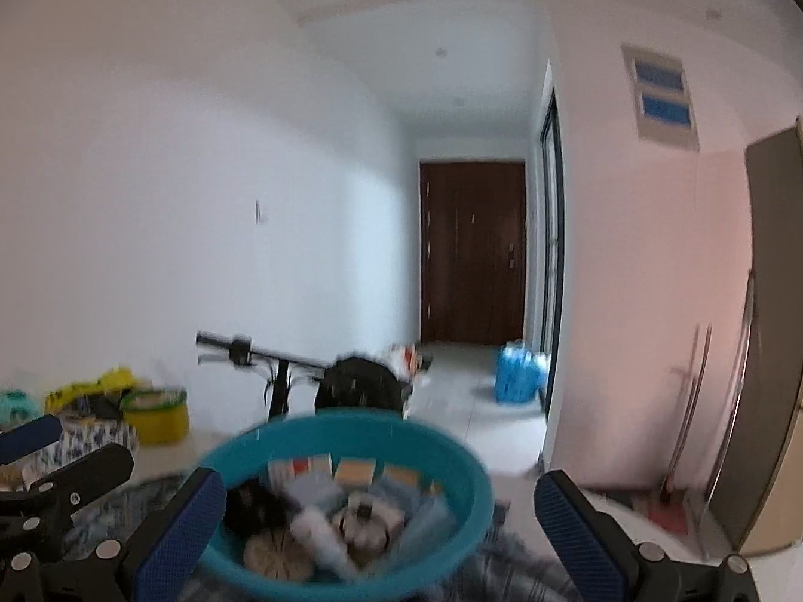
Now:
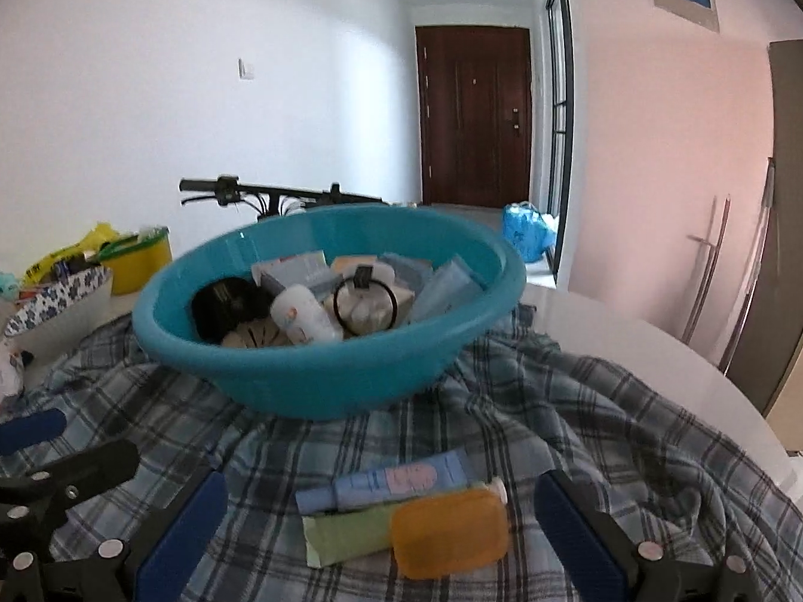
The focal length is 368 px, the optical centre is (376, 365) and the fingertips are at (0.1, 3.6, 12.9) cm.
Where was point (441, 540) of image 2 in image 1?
out of view
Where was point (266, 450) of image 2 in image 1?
out of view
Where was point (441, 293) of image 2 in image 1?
[425, 523]
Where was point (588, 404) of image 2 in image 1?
[537, 600]
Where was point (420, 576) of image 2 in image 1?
out of view
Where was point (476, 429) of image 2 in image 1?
out of view
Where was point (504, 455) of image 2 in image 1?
out of view
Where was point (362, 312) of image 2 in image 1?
[362, 537]
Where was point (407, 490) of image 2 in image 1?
out of view
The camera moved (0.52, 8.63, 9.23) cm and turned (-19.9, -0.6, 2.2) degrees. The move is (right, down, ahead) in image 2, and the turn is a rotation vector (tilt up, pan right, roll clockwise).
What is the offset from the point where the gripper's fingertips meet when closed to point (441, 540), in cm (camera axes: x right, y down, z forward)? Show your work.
Match in image 1: out of view, so can't triangulate
Depth ≈ 16.5 cm
Right of the camera ≈ 3.2 cm
Down from the camera ≈ 8.7 cm
Offset = (right, down, depth) - fingertips = (3.2, 8.7, 16.5) - (0.1, 3.6, 12.9) = (3.1, 5.1, 3.6) cm
If I closed now, would that point be between the fingertips? no
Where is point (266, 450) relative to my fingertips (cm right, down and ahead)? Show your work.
Match in image 1: out of view, so can't triangulate
Depth ≈ 25.0 cm
Right of the camera ≈ -7.9 cm
Down from the camera ≈ 6.1 cm
Offset = (right, down, depth) - fingertips = (-7.9, 6.1, 25.0) - (0.1, 3.6, 12.9) = (-8.0, 2.5, 12.1) cm
If I closed now, would that point be between the fingertips? no
